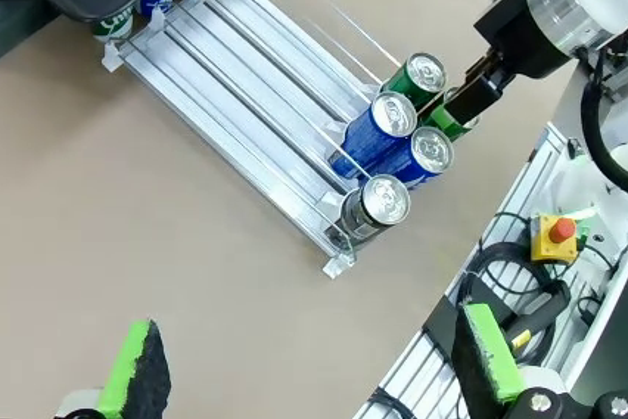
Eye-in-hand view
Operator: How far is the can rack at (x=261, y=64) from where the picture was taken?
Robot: roughly 0.674 m
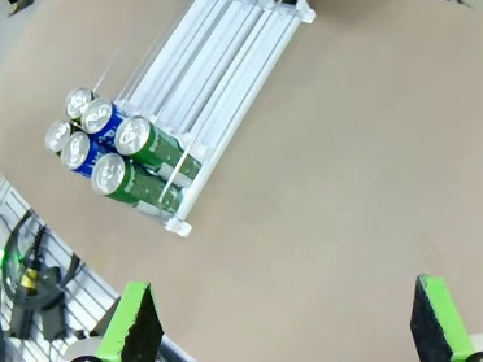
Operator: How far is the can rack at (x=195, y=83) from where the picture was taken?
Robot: roughly 0.716 m
